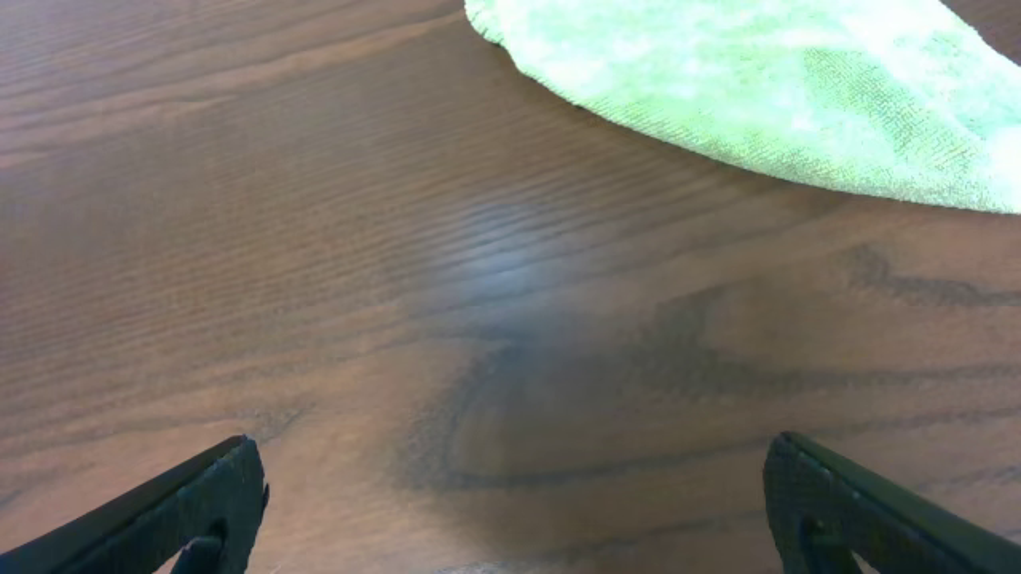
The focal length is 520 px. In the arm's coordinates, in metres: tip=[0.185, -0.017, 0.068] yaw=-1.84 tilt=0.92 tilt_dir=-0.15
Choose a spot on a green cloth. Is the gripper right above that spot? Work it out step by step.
Green cloth: pixel (841, 94)
Where the gripper would land: (544, 508)
Gap right in the picture ≈ 0.121 m
Gap up in the picture ≈ 0.148 m
Picture right, in the arm's axes = (cos(yaw), sin(yaw)) = (cos(-1.84), sin(-1.84)) = (-0.266, -0.964)
Picture up, in the arm's axes = (-sin(yaw), cos(yaw)) = (0.964, -0.266)
Move = gap right × picture right + gap up × picture up = 0.121 × (-0.266, -0.964) + 0.148 × (0.964, -0.266) = (0.110, -0.156) m
Target = tip + move = (0.185, -0.017) + (0.110, -0.156) = (0.295, -0.173) m
Distance to move = √(0.110² + (-0.156)²) = 0.191 m
Lined up (within 0.02 m)? 0.191 ≥ 0.02, so no
